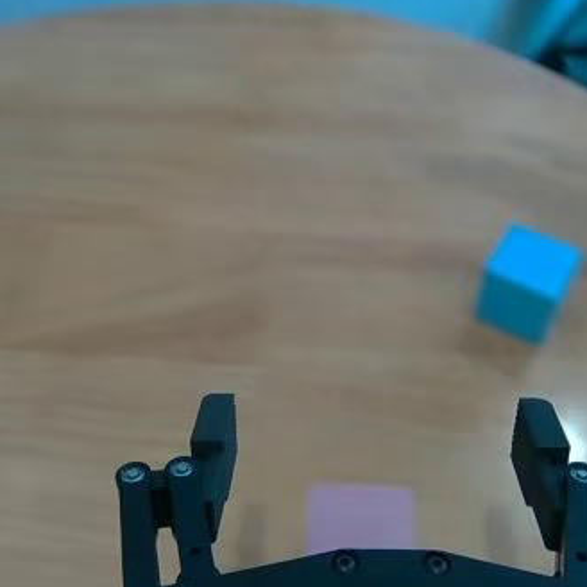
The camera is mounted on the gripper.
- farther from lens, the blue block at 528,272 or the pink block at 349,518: blue block
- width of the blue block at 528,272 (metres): 0.030
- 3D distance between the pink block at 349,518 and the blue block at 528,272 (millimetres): 120
